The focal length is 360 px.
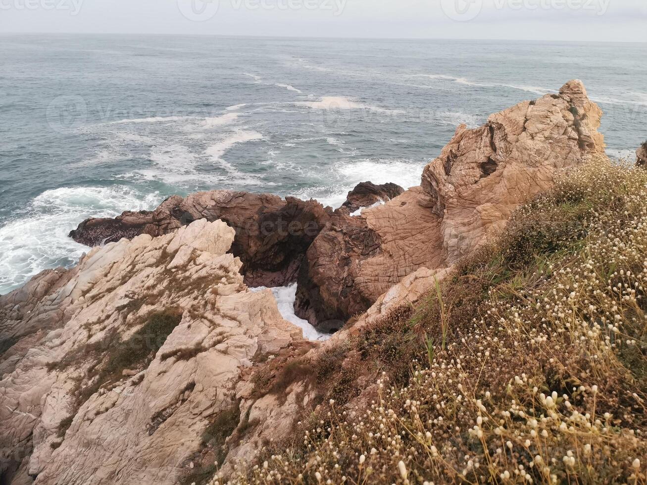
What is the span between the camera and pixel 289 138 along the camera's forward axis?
45375mm

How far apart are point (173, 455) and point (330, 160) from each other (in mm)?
34290

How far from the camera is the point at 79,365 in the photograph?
10.9 metres

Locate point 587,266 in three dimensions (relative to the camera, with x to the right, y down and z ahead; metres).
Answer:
(3.58, 0.32, 4.91)

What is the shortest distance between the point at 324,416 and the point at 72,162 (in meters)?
42.8

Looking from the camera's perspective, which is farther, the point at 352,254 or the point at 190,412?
the point at 352,254

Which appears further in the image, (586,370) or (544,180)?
(544,180)

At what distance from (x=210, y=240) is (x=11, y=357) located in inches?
308

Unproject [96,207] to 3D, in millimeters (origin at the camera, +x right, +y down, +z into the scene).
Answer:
(-18494, -2841, 29531)

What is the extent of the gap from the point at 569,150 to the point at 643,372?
12.2 metres

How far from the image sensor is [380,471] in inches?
145

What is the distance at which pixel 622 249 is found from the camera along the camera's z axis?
511 centimetres

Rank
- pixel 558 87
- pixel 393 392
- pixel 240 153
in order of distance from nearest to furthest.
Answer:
pixel 393 392 < pixel 240 153 < pixel 558 87

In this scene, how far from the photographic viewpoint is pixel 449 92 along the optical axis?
228 feet

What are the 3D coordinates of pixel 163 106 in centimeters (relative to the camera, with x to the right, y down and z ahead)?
(-2608, -2218, 5900)

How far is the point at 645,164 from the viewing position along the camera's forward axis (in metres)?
10.3

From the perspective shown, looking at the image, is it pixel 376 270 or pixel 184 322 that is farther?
pixel 376 270

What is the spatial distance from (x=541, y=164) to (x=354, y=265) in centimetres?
840

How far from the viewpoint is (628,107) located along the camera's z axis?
54.8 m

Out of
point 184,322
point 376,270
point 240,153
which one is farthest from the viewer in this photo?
point 240,153

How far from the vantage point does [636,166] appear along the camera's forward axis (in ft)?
36.2

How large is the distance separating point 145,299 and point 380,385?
10122mm

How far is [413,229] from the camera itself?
1633cm
